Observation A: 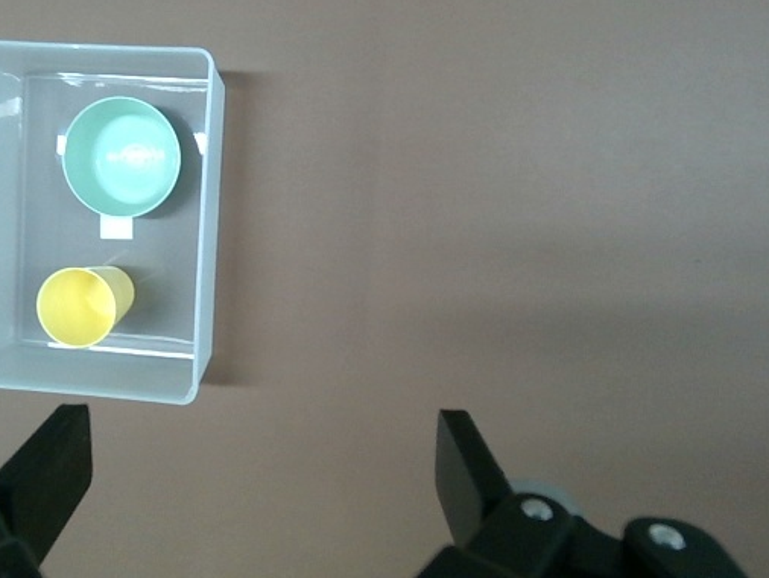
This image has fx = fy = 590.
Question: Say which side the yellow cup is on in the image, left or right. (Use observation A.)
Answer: Left

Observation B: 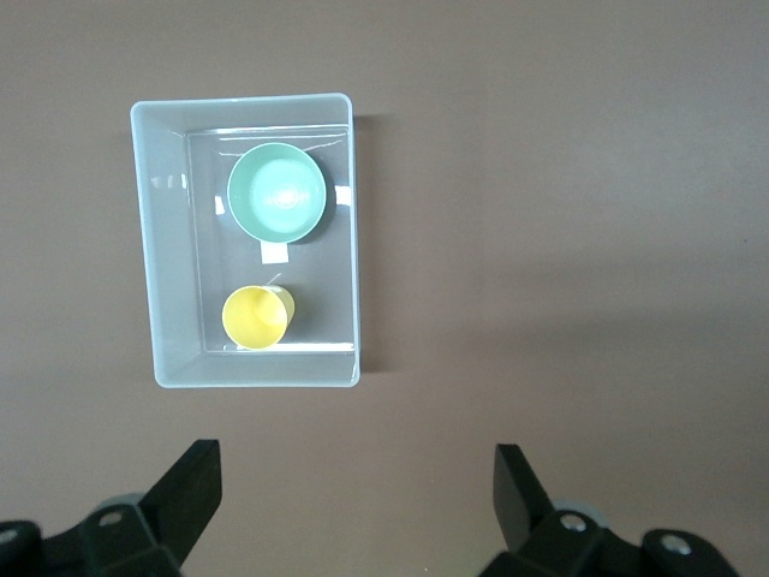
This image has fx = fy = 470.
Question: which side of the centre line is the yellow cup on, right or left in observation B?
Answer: Left

